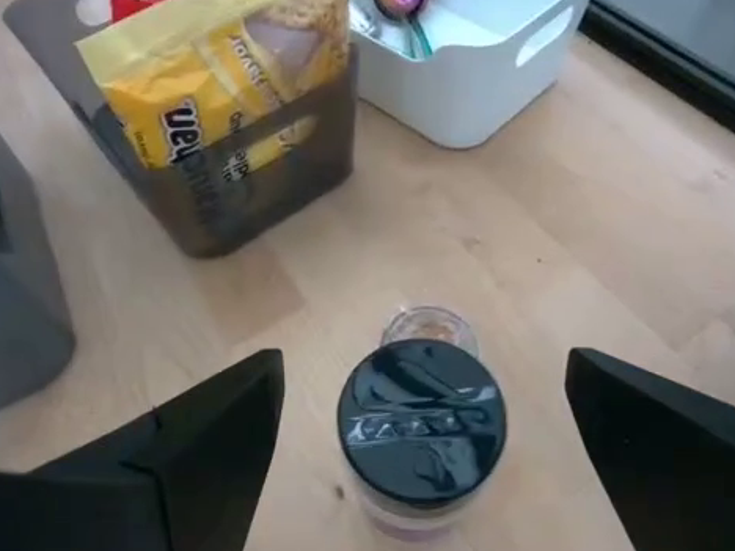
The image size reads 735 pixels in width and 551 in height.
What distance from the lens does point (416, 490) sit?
13.4 cm

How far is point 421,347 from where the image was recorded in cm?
15.6

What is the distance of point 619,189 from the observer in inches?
12.25

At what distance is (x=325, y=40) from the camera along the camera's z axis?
0.754 ft

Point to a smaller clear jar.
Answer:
(427, 328)

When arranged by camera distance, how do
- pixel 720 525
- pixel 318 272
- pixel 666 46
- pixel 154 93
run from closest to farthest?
pixel 720 525, pixel 154 93, pixel 318 272, pixel 666 46

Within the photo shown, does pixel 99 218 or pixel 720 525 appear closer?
pixel 720 525

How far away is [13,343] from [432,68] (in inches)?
9.96

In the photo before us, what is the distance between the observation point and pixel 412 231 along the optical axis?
0.988ft

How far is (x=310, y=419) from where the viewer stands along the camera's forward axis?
243 millimetres

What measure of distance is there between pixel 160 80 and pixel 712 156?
1.072ft

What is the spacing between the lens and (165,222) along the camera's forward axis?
0.27m

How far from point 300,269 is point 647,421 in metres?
0.23

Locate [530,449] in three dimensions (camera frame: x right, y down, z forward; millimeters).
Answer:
(75, 80, 230)

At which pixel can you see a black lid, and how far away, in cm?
[420, 423], 14.3 cm

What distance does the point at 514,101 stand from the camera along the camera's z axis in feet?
1.08

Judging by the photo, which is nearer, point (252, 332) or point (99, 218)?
point (252, 332)

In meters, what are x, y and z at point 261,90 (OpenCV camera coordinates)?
(-0.046, -0.081, 0.223)

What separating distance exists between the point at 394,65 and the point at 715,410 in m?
0.28
